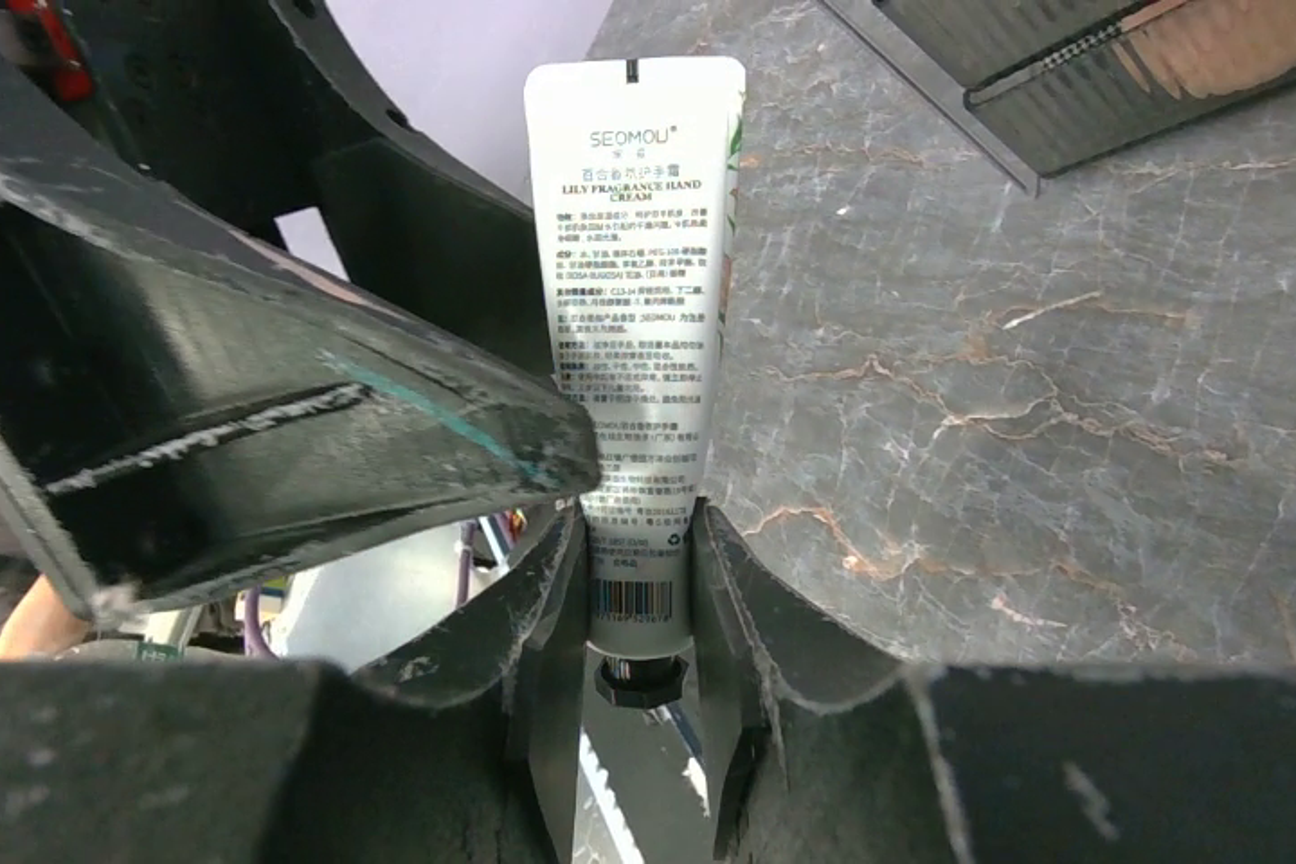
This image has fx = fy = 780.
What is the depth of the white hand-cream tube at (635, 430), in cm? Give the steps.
True span: about 11.1 cm
Opposite edges: (635, 60), (635, 704)
Apparent span = 704 - 60 = 644 px
Distance = focal length * true span / apparent span = 780 * 11.1 / 644 = 13.4 cm
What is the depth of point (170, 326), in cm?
11.2
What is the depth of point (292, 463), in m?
0.12
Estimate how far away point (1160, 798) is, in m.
0.03
